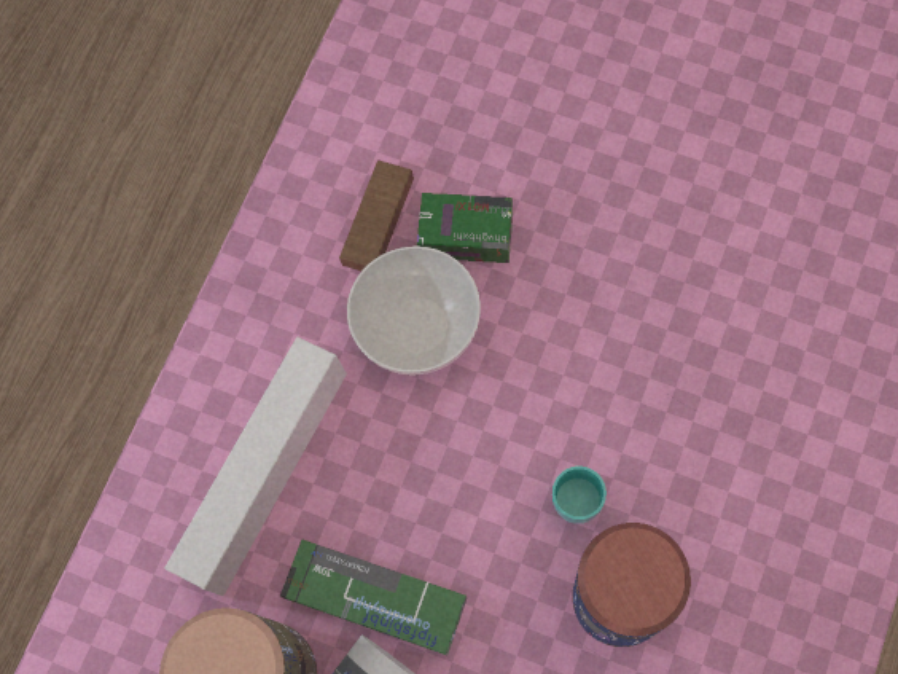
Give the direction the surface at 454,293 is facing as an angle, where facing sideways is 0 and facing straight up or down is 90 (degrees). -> 44
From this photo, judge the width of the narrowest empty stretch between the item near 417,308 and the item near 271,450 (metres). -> 0.016
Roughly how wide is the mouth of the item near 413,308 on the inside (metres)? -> 0.091
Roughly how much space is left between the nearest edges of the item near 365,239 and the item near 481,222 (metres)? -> 0.017
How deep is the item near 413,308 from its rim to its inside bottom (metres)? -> 0.036
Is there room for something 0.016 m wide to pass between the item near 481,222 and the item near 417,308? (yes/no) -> no
